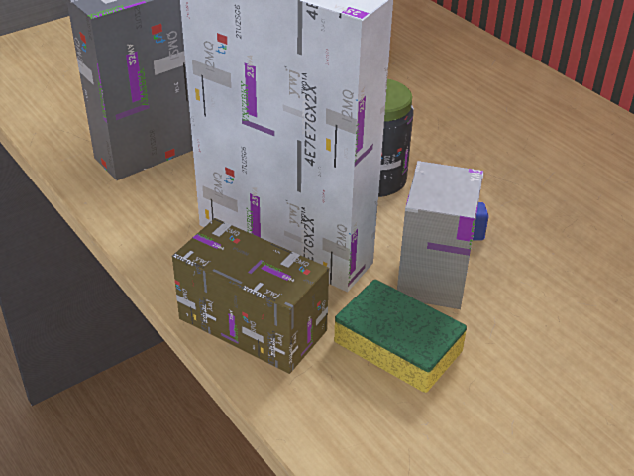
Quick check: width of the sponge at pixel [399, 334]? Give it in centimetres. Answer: 7.4 cm.
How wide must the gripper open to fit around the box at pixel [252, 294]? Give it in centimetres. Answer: 10.6 cm.
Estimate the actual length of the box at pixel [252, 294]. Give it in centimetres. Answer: 16.2 cm.
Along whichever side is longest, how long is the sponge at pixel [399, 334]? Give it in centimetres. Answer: 11.1 cm.
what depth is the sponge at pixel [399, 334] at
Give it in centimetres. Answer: 85.0 cm.
